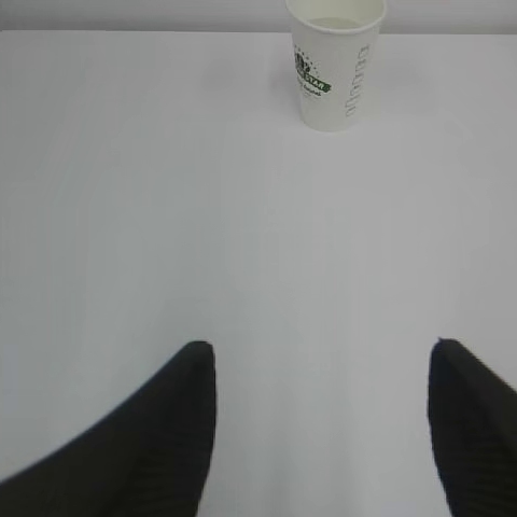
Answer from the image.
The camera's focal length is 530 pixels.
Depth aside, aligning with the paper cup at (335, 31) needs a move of 0.014 m to the right and 0.076 m up.
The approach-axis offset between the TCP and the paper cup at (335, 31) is 0.357 m.
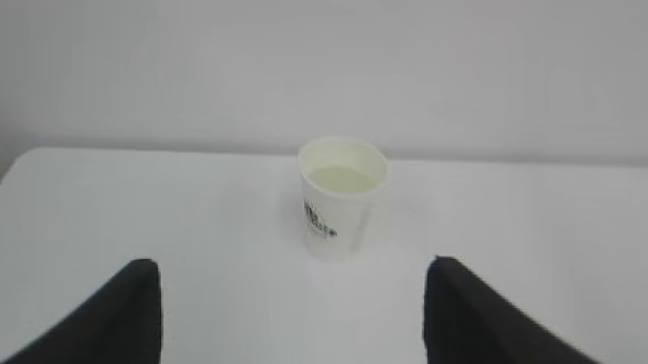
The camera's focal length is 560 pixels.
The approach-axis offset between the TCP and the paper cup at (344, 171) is 0.417 m.
